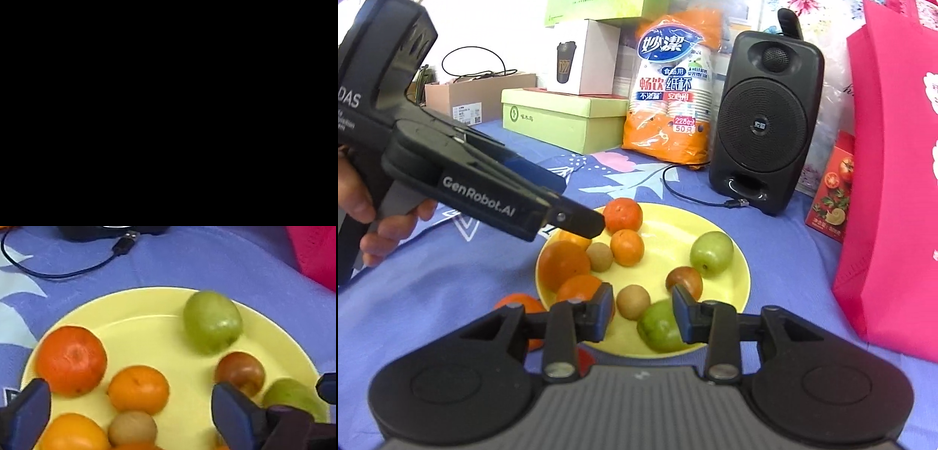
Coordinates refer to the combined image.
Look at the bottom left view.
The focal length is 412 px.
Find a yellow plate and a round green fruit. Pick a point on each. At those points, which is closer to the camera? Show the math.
Yellow plate: at (148, 305), depth ≈ 29.4 cm
Round green fruit: at (210, 321), depth ≈ 25.8 cm
Depths: 25.8 < 29.4
Closer to the camera: round green fruit
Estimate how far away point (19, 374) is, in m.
0.237
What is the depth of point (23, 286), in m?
0.303
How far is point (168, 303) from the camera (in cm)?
29.6
